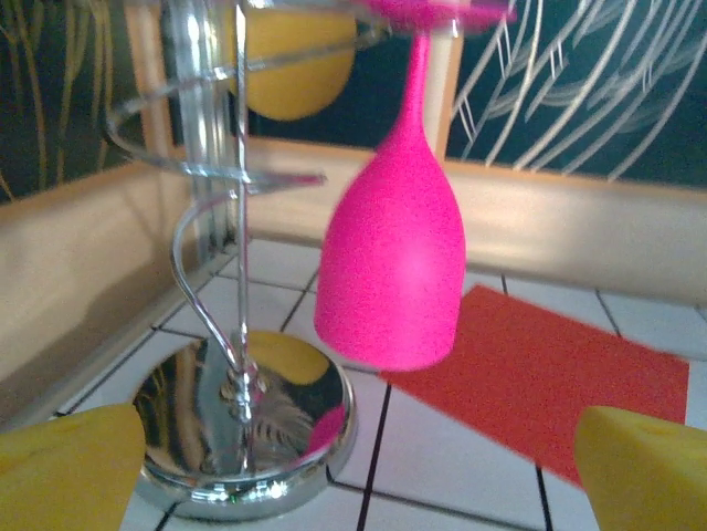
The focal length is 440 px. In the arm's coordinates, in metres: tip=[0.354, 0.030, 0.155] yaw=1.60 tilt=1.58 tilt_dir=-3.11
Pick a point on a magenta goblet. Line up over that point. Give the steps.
Magenta goblet: pixel (396, 271)
Where the gripper would land: below the picture
Offset right in the picture ≈ 0.020 m
Offset up in the picture ≈ 0.115 m
Picture right, in the arm's axes = (cos(yaw), sin(yaw)) = (cos(1.60), sin(1.60)) = (-0.029, 1.000)
Picture up, in the arm's axes = (-sin(yaw), cos(yaw)) = (-1.000, -0.029)
Move = offset right · picture right + offset up · picture up = 0.020 · (-0.029, 1.000) + 0.115 · (-1.000, -0.029) = (-0.116, 0.017) m
New position = tip + move = (0.354, 0.030) + (-0.116, 0.017) = (0.238, 0.047) m
Distance to move = √((-0.116)² + 0.017²) = 0.117 m
Lined up before the move (within 0.02 m)? 0.117 ≥ 0.02, so no
